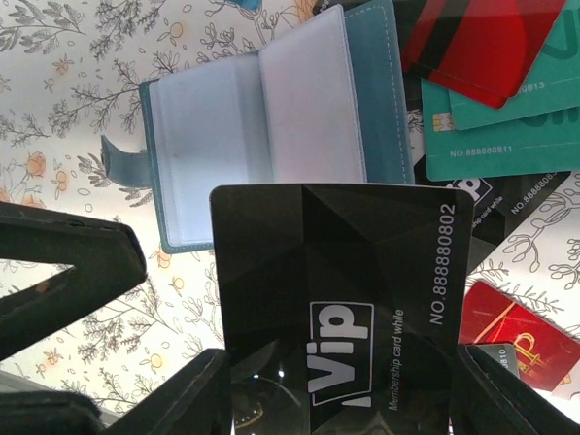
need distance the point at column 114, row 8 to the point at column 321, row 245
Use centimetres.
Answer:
25.9
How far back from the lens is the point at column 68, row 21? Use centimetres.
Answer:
29.2
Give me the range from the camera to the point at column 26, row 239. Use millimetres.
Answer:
98
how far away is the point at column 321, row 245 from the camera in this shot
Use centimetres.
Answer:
8.7
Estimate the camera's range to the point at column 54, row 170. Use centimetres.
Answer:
30.5
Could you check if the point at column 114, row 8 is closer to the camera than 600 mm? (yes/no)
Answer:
yes
